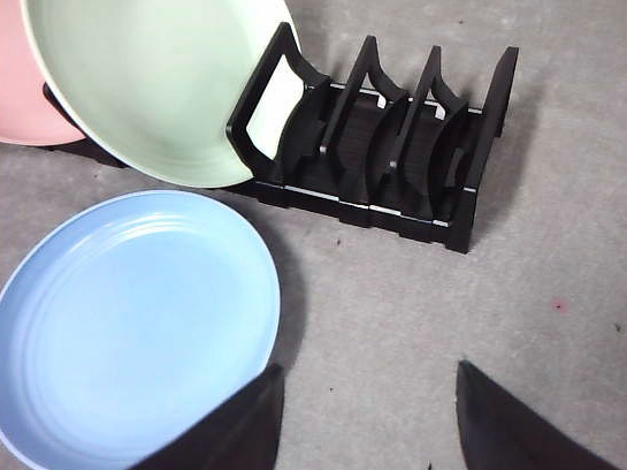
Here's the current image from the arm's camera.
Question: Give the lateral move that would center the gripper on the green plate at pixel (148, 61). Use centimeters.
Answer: 15.0 centimeters left, more or less.

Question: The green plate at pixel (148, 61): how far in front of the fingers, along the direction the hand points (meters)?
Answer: About 0.279 meters, forward only.

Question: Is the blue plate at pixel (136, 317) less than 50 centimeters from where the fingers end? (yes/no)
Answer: Yes.

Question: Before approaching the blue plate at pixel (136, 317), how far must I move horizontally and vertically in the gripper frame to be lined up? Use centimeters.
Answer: The gripper should go 16.2 centimeters left and 10.0 centimeters down.

